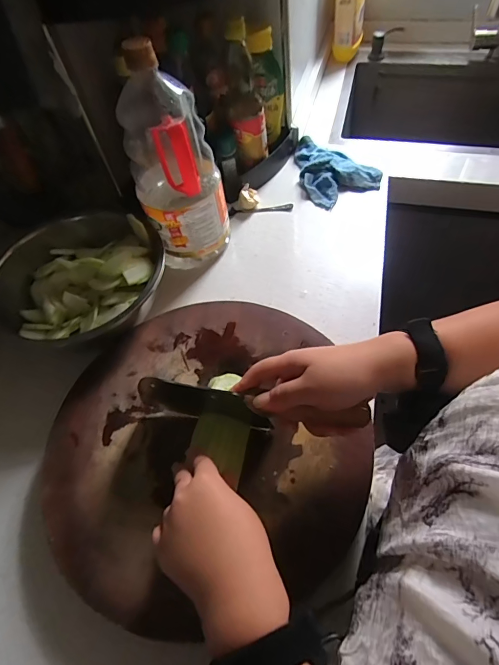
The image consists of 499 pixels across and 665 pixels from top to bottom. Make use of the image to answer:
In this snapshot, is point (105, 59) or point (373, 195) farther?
point (373, 195)

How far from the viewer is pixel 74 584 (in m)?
0.373

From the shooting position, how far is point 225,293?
57.1 cm

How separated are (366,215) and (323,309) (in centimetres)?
21.6

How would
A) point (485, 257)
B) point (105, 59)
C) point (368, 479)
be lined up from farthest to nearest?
point (485, 257)
point (105, 59)
point (368, 479)

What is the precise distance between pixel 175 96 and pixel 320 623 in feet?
1.807

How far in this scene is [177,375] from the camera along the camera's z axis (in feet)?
1.551

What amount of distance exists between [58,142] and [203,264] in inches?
10.67

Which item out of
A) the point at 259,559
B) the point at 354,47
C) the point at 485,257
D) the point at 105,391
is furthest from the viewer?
the point at 354,47

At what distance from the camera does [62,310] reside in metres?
0.519

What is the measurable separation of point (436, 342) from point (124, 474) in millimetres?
328

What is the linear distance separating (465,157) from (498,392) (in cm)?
62.8

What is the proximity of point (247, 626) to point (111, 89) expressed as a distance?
2.190 feet

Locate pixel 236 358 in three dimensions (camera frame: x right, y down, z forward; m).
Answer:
(-0.014, 0.029, 0.473)

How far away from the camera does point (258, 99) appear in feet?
2.007

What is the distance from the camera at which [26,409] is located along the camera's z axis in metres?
0.537

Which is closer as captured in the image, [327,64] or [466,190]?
[466,190]

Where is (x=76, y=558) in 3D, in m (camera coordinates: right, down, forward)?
(-0.156, 0.205, 0.383)

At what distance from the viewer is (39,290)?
565 millimetres

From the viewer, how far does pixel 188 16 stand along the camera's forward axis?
0.547m

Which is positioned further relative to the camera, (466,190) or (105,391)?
(466,190)

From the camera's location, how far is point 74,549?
0.387 metres

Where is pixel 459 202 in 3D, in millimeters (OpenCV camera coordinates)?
(392, -245, 685)
